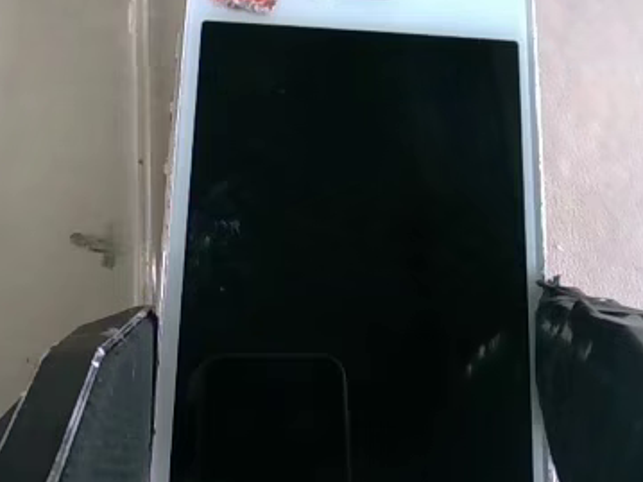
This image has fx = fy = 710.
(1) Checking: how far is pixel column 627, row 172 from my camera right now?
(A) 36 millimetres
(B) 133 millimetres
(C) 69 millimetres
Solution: B
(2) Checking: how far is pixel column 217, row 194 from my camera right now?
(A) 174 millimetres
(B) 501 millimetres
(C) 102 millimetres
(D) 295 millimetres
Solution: C
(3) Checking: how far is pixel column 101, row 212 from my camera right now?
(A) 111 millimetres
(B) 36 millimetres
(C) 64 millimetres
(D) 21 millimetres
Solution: A
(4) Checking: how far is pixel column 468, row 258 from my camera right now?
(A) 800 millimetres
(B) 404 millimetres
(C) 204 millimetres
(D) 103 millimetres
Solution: D
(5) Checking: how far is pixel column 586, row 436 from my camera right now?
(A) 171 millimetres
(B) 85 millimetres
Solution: B
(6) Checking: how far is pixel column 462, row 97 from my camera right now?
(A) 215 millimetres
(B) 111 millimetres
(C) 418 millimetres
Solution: B
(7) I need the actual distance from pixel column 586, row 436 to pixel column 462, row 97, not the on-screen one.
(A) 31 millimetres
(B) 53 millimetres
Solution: B
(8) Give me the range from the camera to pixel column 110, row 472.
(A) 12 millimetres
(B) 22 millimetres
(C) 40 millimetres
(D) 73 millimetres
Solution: D
